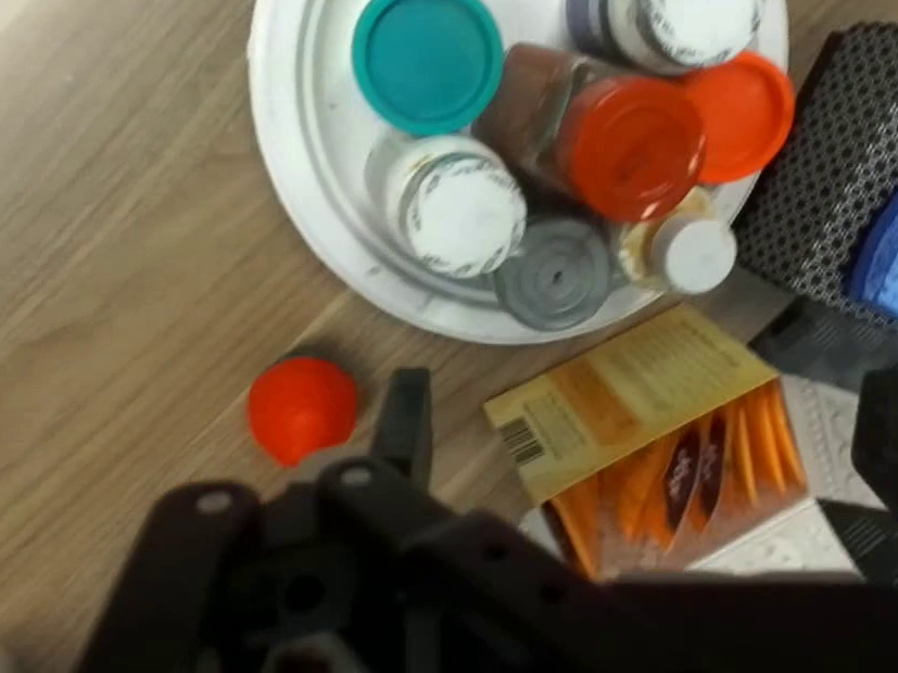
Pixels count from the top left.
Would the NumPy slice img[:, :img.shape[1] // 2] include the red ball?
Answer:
yes
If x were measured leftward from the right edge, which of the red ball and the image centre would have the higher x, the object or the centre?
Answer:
the object
